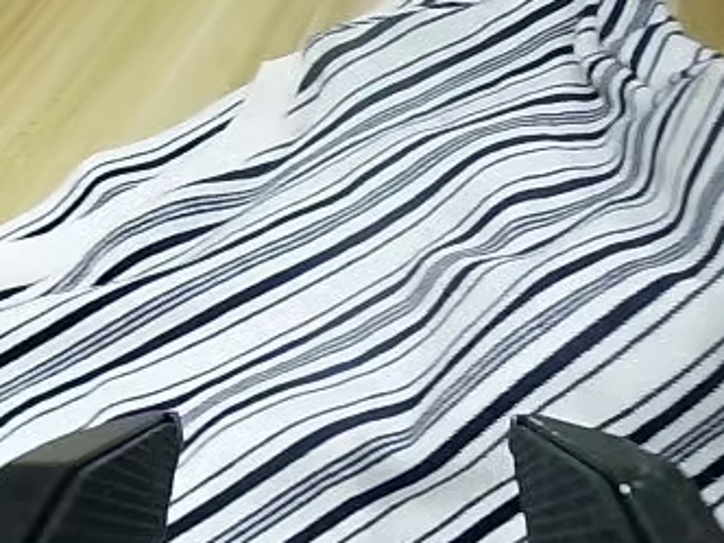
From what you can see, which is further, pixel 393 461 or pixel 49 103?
pixel 49 103

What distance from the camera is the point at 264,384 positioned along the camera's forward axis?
0.164m

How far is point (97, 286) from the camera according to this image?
202mm

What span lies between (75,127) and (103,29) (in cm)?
6.3

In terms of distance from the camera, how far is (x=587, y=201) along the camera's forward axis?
18.1cm

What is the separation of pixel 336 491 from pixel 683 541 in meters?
0.094

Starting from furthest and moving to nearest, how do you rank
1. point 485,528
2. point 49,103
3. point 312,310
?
point 49,103 > point 312,310 > point 485,528

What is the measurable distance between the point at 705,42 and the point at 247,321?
159 millimetres

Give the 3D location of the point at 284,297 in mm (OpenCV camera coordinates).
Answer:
(-21, 7, 183)

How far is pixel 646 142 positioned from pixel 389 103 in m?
0.080

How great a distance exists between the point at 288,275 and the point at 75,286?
0.225 ft

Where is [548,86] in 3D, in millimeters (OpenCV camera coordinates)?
(57, -55, 216)

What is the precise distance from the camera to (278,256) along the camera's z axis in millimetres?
194

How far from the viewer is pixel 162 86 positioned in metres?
0.265

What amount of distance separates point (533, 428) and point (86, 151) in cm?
21.2

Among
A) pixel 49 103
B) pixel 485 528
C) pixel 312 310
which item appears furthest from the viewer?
pixel 49 103

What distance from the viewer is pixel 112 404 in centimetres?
17.1

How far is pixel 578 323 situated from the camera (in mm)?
155

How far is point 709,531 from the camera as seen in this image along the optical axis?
0.058 meters

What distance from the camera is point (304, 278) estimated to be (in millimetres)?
186

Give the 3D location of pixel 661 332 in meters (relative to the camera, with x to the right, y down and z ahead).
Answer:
(0.067, 0.014, 0.148)

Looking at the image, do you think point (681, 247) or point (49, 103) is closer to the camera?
point (681, 247)

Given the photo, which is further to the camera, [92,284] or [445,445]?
[92,284]
